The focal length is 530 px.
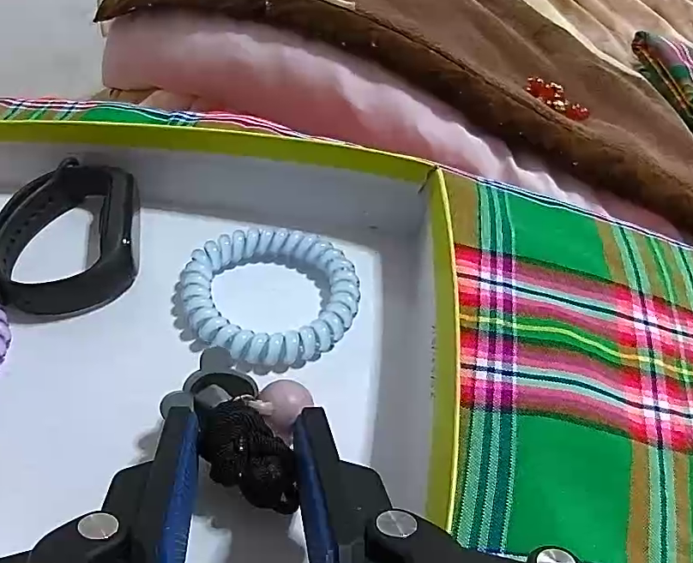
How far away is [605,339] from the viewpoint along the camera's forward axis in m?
0.174

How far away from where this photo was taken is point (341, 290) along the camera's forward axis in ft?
0.540

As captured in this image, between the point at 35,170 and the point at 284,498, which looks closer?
the point at 284,498

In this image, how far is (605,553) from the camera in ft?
0.402

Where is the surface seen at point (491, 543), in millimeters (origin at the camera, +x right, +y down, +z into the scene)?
(41, 67, 123)

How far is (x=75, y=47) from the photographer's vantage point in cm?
93.0

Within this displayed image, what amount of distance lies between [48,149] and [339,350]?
0.137m

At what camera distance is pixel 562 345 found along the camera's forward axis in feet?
0.555

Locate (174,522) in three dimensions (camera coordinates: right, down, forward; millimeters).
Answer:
(-27, 41, 78)

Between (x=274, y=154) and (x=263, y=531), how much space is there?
0.120 metres

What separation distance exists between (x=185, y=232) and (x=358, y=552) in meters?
0.136

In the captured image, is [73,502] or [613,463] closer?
[73,502]

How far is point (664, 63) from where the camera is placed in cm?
46.5

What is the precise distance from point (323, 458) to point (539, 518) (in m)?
0.073

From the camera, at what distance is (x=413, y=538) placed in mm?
76

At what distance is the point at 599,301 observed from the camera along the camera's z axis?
0.186 meters

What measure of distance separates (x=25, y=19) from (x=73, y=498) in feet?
3.393

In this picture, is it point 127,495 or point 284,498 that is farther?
point 284,498

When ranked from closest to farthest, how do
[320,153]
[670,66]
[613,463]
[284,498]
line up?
[284,498], [613,463], [320,153], [670,66]

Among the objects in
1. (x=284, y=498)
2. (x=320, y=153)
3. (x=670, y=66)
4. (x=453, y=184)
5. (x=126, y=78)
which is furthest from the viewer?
(x=670, y=66)

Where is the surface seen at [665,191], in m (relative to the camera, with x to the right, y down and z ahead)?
(0.213, -0.058, 0.298)

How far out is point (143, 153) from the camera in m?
0.179

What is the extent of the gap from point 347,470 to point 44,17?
3.581ft
